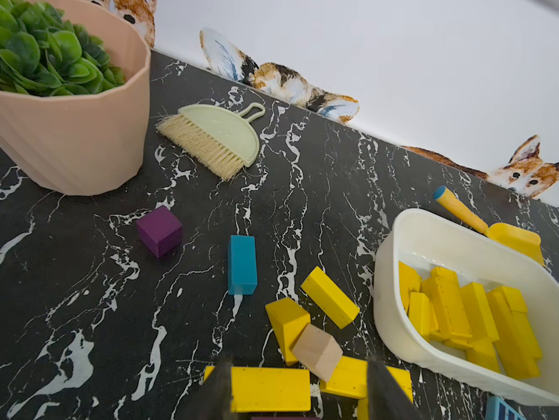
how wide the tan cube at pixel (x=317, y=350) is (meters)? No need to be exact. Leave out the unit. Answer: 0.04
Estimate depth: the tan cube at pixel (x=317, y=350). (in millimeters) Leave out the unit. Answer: 245
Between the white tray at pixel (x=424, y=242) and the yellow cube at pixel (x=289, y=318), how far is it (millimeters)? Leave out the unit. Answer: 211
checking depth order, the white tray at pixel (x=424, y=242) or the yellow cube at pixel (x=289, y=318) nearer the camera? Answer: yellow cube
